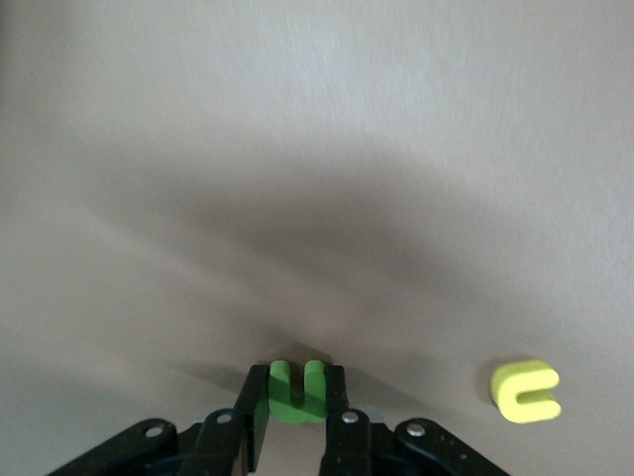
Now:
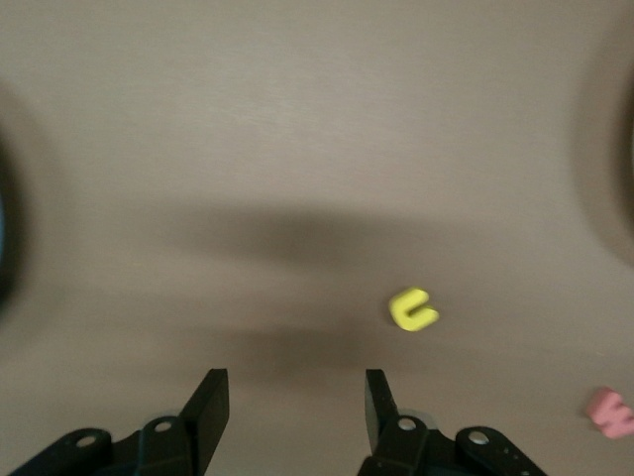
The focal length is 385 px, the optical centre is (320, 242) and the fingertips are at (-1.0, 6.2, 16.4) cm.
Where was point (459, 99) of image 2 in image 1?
out of view
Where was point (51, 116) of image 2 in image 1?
out of view
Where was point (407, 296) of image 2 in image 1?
[528, 373]
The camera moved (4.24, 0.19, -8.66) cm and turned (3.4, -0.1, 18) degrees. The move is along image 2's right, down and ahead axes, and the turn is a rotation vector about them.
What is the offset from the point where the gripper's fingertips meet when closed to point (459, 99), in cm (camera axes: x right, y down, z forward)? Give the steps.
Match in image 1: out of view, so can't triangulate
Depth by eye ~ 22.3 cm
Right of the camera = (x - centre x) * depth / focal length = (459 - 320) * 22.3 / 385 = 8.1 cm
Down from the camera = (y - centre y) * depth / focal length = (99 - 242) * 22.3 / 385 = -8.3 cm
Offset = (right, down, depth) - fingertips = (8.1, -8.3, 22.3) - (-1.0, 6.2, 16.4) = (9.1, -14.5, 5.9) cm
Between the fingers? no
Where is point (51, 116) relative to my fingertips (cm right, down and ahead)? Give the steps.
Match in image 1: out of view, so can't triangulate
Depth by eye ~ 21.5 cm
Right of the camera ~ -15.2 cm
Down from the camera ~ -7.1 cm
Offset = (right, down, depth) - fingertips = (-15.2, -7.1, 21.5) - (-1.0, 6.2, 16.4) = (-14.2, -13.3, 5.1) cm
Between the fingers? no
